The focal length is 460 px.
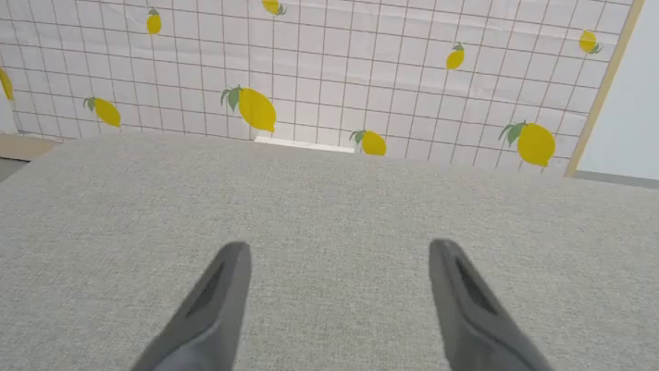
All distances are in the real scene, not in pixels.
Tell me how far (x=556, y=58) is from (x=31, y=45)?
106.9 cm

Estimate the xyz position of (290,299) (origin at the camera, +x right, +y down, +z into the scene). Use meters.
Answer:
(-0.025, 0.070, 0.275)

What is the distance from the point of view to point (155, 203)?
0.36 metres

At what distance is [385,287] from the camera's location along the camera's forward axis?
289 millimetres

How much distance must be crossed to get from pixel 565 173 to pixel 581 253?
739mm

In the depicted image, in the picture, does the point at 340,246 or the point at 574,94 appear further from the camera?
the point at 574,94

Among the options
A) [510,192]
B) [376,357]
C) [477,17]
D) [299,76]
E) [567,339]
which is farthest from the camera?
[299,76]

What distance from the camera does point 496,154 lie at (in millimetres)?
993

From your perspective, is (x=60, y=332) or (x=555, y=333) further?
(x=555, y=333)

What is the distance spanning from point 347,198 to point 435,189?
86 millimetres

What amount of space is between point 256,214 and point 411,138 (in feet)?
2.27

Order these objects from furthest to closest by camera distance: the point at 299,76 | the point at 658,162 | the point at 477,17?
the point at 658,162
the point at 299,76
the point at 477,17

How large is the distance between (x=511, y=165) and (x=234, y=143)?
2.326 feet

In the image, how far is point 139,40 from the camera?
94.2 centimetres

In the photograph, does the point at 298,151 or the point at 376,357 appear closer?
the point at 376,357

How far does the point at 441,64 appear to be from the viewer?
3.002ft

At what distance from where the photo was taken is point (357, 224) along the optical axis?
0.35 meters

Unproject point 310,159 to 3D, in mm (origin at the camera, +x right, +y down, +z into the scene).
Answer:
(-20, -26, 451)

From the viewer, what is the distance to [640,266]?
33.0cm

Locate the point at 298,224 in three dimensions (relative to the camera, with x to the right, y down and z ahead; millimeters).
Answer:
(-24, 30, 347)

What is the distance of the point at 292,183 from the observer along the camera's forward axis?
0.41 m

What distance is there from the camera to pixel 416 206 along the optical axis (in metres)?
0.38

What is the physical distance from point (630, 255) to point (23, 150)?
1.25 m
